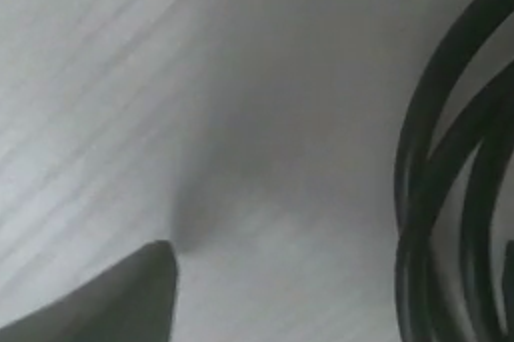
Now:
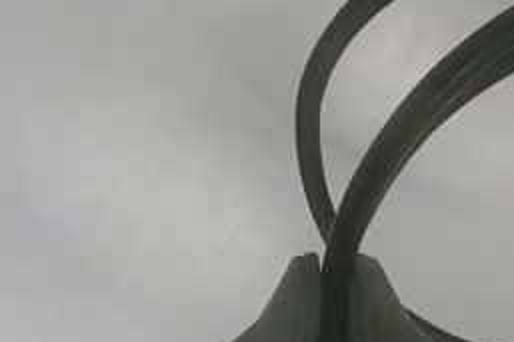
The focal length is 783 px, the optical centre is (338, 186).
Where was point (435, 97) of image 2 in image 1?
moved
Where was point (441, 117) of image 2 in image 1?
moved
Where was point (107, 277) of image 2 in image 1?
out of view
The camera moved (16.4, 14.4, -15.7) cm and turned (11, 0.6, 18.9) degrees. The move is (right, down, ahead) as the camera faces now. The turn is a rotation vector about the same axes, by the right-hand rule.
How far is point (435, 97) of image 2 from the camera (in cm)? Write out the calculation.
In image 1: it moved, so can't triangulate
Depth by eye ≈ 13.5 cm
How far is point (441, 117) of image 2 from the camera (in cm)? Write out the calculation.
In image 1: it moved, so can't triangulate
Depth by eye ≈ 13.9 cm
